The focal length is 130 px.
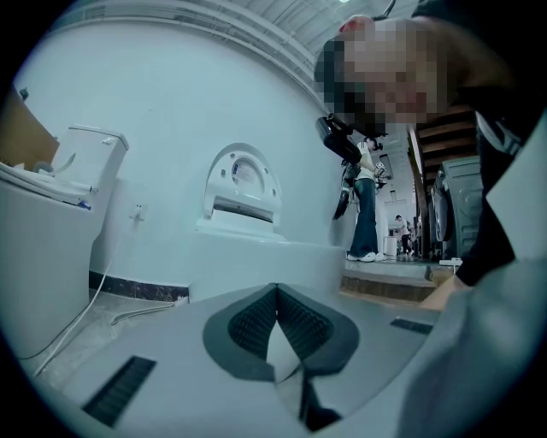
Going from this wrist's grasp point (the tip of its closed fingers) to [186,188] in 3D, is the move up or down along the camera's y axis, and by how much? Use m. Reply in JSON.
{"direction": "up", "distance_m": 0.219}

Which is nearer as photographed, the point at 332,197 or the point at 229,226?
the point at 229,226

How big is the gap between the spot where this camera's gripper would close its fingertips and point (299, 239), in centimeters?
102.1

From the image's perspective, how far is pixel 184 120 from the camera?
0.587 m

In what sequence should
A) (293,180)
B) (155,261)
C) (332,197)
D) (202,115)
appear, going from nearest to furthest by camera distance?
(155,261)
(202,115)
(293,180)
(332,197)

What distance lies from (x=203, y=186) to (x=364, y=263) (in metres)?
1.432

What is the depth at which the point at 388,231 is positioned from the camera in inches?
156.81

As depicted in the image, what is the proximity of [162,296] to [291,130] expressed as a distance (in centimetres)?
165.9

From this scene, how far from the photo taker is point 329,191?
1513 mm

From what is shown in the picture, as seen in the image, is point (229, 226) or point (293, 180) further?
point (293, 180)

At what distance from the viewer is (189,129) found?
0.609 metres

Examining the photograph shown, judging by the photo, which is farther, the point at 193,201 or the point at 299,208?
the point at 299,208

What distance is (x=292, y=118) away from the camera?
4.028 ft

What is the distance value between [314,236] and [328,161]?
43.18 inches

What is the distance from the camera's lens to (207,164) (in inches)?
26.62

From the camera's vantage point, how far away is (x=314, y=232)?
1.238 meters

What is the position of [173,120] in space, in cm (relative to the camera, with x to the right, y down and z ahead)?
(-60.3, -60.3, 54.8)

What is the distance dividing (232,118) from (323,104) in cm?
163.7

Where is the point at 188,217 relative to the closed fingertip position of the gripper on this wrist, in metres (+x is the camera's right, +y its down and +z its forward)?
(-0.452, -0.064, 0.494)

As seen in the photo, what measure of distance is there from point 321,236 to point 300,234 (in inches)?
14.03

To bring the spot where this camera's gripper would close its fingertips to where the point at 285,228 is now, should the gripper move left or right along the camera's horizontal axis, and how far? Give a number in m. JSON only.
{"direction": "right", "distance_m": 0.089}

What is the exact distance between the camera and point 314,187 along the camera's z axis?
1.315 m

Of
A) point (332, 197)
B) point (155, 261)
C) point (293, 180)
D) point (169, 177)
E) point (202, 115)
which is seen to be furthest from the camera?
point (332, 197)

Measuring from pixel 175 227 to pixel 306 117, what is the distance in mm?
1863

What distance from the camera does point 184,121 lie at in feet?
1.923

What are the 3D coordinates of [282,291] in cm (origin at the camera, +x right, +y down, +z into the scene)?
(0.7, 6.0, 9.9)

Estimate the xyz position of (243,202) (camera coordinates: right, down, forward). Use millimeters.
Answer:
(-138, -79, 574)
